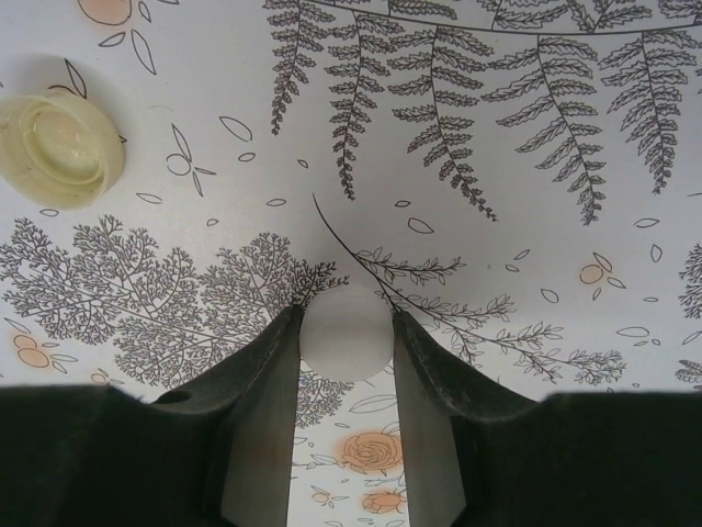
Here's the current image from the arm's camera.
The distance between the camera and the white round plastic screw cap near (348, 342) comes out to 13.8 cm.
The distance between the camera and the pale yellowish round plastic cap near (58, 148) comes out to 12.2 cm.
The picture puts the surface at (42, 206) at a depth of 13.2 cm.
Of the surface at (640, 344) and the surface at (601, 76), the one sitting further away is the surface at (640, 344).
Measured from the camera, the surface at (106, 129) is 11.4 cm away.
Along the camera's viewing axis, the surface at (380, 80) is 11.0 cm out.
